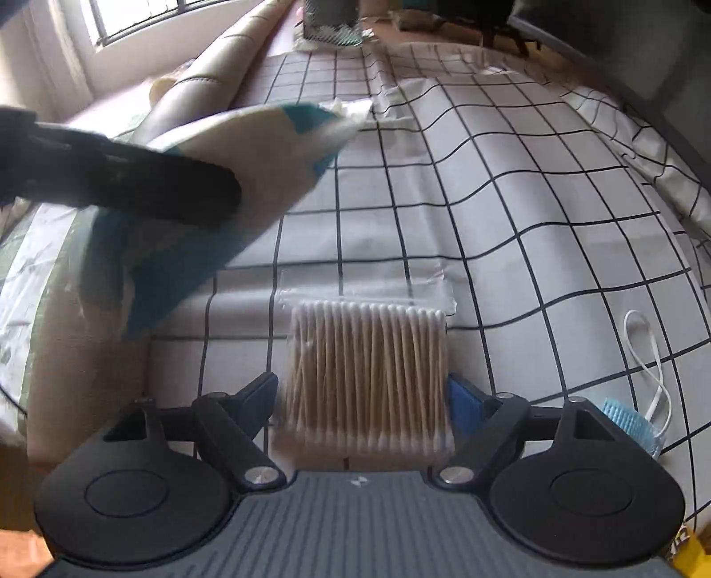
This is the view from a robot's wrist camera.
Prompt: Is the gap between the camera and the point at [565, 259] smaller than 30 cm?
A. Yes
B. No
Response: A

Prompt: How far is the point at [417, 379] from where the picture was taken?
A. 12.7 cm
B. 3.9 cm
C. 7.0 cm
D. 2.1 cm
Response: A

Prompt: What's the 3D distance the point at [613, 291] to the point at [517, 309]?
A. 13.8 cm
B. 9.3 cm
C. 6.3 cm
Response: C

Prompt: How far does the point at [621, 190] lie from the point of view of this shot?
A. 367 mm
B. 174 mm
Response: B

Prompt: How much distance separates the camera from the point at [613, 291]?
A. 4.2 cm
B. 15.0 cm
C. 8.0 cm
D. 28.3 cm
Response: B

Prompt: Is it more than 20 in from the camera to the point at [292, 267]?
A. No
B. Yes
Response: A

